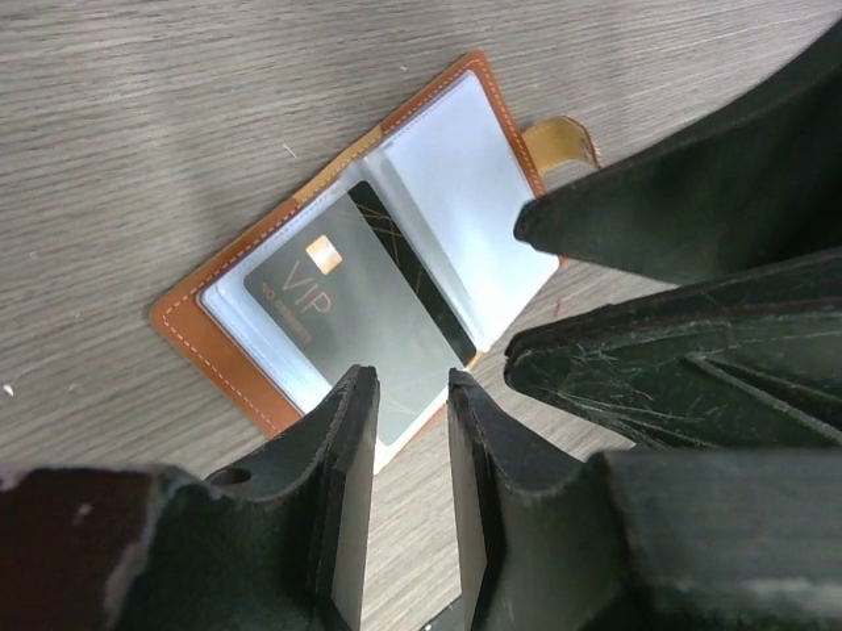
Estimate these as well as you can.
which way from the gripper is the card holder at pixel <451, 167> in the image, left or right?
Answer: right
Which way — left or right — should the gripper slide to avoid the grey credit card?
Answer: right
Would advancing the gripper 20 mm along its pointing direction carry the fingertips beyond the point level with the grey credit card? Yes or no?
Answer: No.
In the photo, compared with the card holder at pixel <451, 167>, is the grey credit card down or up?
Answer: down
